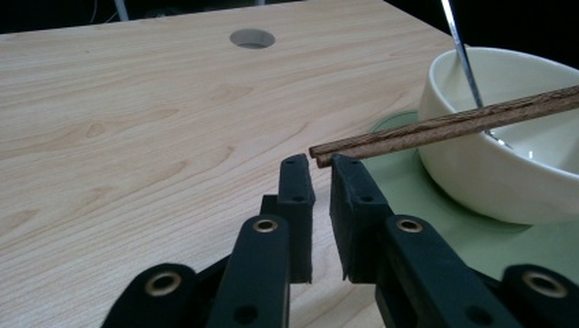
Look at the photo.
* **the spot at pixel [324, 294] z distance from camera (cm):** 14.8
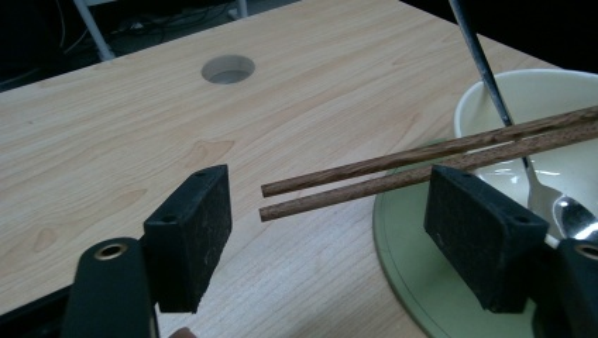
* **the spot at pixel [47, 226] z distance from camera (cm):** 18.1
